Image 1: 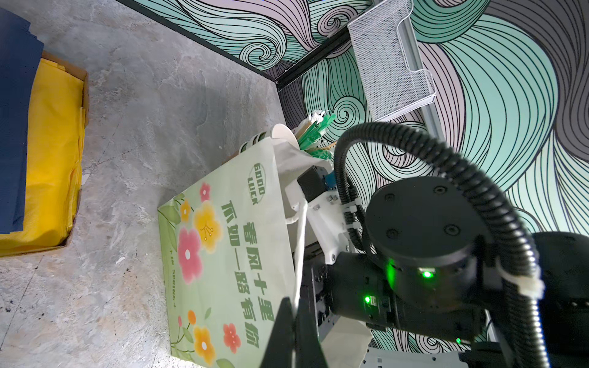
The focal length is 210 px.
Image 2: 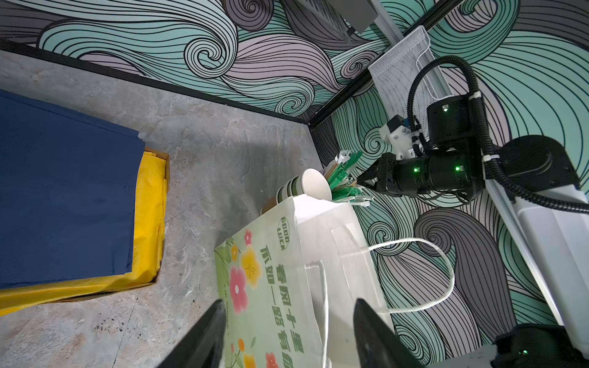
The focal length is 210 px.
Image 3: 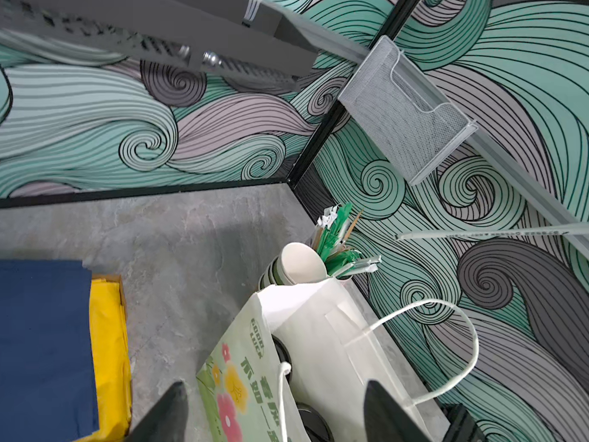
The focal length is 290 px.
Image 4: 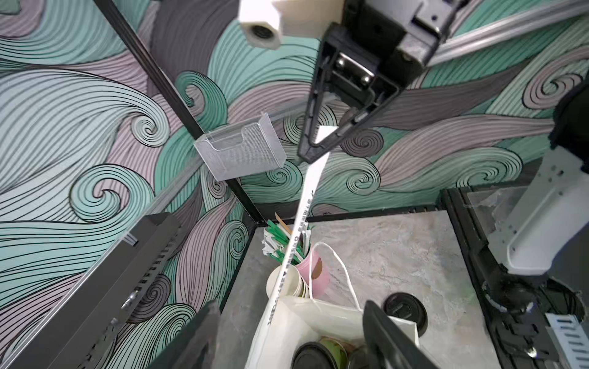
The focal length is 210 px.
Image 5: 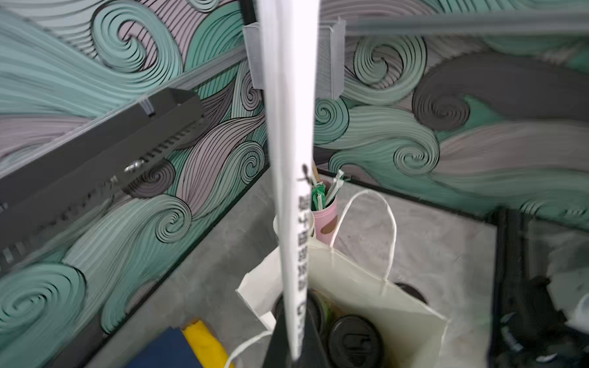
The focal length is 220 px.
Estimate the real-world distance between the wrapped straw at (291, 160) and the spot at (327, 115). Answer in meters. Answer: Approximately 0.718 m.
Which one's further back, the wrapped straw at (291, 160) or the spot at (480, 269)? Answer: The spot at (480, 269).
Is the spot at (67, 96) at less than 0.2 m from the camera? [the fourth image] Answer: No.
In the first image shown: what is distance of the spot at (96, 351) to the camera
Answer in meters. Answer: Approximately 0.248 m.
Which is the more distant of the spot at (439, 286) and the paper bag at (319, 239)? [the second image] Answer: The spot at (439, 286).
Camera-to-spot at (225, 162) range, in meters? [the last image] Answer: Approximately 0.749 m.
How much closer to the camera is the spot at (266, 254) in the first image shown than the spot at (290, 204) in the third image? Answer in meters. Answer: 0.676 m.
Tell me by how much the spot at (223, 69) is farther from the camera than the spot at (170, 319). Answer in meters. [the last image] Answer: Approximately 0.123 m.
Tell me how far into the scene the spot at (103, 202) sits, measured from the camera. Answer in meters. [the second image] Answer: Approximately 0.302 m.
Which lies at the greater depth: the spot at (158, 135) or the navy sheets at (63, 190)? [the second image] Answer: The spot at (158, 135).
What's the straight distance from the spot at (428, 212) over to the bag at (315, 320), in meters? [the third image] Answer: Approximately 0.475 m.
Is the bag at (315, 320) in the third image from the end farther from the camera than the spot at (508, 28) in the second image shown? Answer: No.
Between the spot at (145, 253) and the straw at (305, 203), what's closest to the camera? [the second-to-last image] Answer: The straw at (305, 203).
